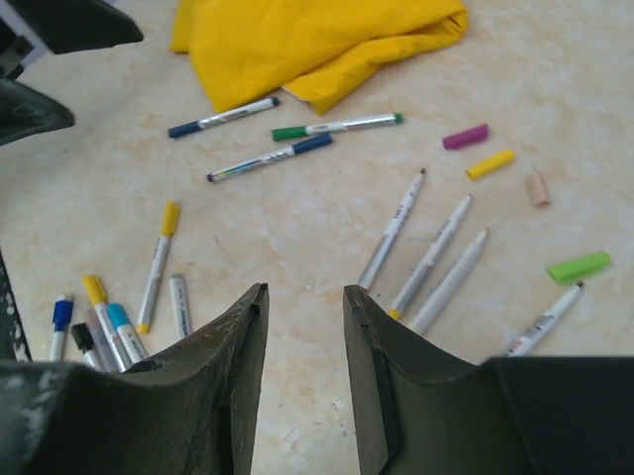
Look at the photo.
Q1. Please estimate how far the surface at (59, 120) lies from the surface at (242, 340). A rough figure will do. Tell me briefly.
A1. Just about 0.16 m.

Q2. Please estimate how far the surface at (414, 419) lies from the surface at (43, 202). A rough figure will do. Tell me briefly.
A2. Just about 0.57 m.

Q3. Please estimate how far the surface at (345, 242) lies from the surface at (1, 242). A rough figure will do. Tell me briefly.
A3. Just about 0.44 m.

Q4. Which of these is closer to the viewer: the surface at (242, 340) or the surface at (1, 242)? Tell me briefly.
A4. The surface at (242, 340) is the nearer one.

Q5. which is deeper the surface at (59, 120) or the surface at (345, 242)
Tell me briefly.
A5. That's the surface at (345, 242).

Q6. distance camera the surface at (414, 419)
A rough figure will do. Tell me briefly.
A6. Close to 0.06 m.

